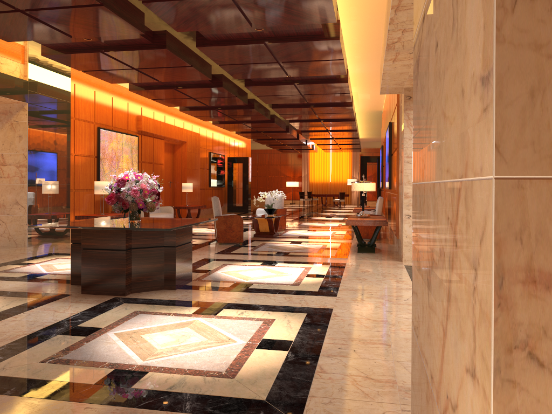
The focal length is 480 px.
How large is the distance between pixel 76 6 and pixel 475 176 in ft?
19.5

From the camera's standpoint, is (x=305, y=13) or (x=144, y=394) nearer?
(x=144, y=394)

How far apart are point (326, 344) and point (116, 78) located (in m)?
7.54

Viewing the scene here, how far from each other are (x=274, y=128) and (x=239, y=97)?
587cm

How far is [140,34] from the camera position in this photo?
6.99 m

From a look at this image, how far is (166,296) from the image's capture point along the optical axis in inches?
201

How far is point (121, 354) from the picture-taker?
3324mm

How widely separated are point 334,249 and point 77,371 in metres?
6.35

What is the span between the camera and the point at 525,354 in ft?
2.33

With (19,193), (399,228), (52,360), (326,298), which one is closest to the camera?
(52,360)

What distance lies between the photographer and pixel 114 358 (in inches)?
128

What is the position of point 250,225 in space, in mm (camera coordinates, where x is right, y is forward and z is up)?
(-781, 14560, -1133)

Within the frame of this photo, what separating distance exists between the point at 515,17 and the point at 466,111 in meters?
0.23

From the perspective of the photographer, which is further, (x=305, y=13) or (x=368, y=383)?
(x=305, y=13)

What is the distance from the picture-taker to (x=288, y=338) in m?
3.70

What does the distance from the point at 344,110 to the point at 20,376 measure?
442 inches

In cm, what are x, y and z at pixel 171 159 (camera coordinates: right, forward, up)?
(-368, 1675, 98)

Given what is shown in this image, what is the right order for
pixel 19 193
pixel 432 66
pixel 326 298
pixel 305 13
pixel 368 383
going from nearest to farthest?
1. pixel 432 66
2. pixel 368 383
3. pixel 326 298
4. pixel 305 13
5. pixel 19 193

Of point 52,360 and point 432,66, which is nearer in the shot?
point 432,66

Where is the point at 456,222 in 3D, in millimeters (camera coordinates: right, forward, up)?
(383, 1014, -73)

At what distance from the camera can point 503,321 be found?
0.72 m

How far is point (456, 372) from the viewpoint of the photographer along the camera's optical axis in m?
1.00

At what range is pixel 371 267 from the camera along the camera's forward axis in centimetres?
703
